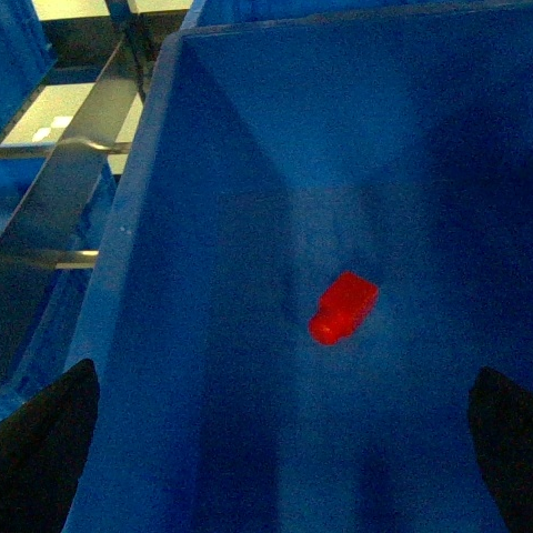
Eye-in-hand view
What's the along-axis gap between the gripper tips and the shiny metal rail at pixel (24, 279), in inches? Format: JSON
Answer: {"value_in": 12.4}
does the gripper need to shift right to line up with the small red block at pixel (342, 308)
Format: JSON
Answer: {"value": true}
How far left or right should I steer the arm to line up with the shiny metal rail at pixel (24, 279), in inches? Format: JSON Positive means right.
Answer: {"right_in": -9.3}
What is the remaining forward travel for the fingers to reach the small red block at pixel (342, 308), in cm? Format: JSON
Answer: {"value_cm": 21.0}
